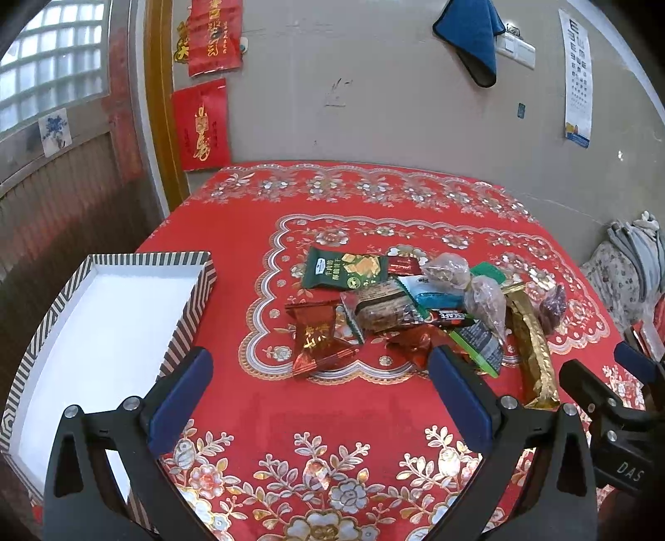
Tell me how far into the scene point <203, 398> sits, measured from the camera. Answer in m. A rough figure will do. 0.18 m
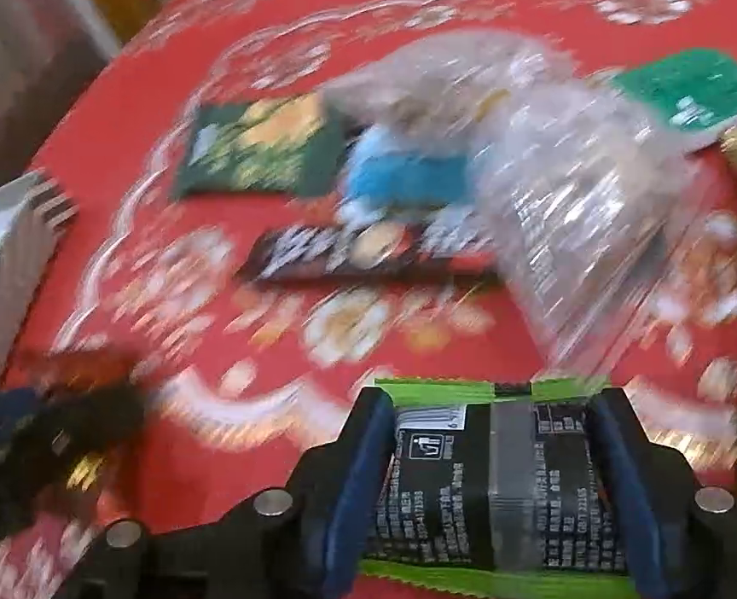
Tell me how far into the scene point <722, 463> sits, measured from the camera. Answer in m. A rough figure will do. 0.10 m
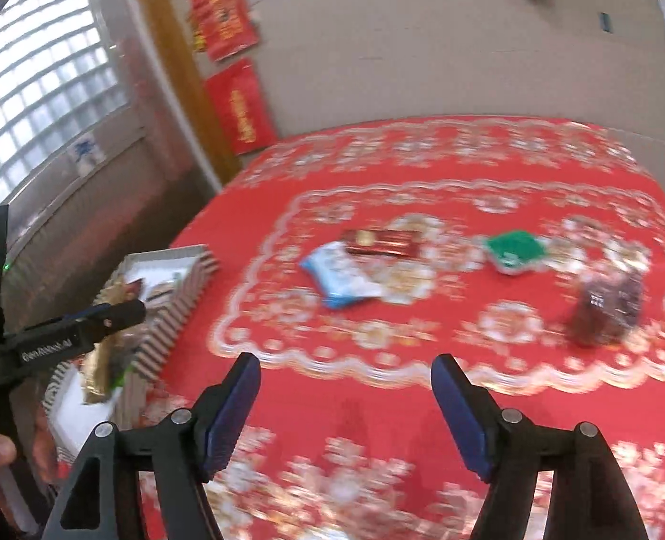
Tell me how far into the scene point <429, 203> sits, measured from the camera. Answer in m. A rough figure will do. 0.33 m
